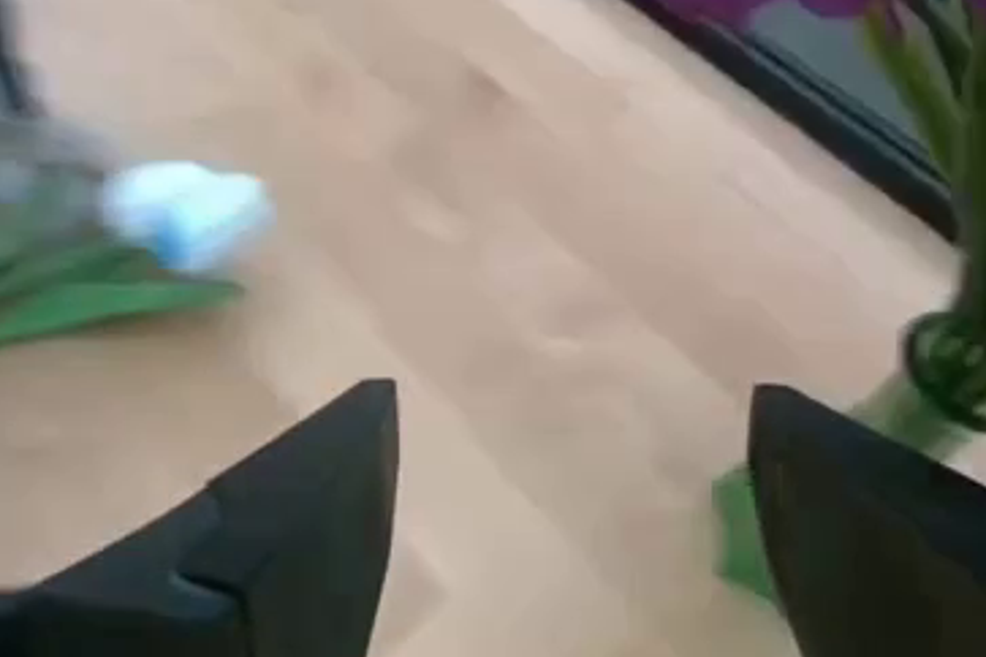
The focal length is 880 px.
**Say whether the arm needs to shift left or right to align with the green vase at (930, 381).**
Right.

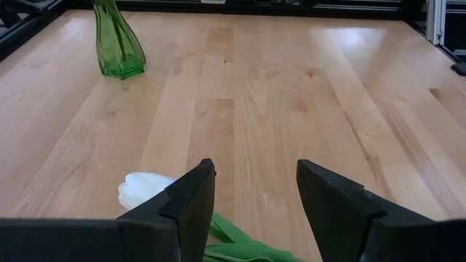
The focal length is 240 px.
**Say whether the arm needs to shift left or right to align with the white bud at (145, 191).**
Left.

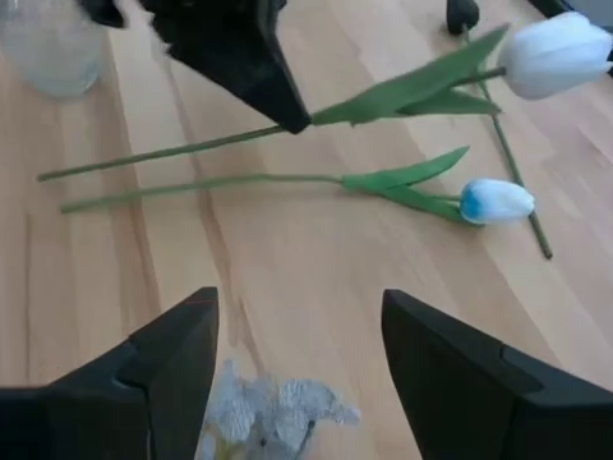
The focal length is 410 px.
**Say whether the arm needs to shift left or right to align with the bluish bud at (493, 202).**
Right.

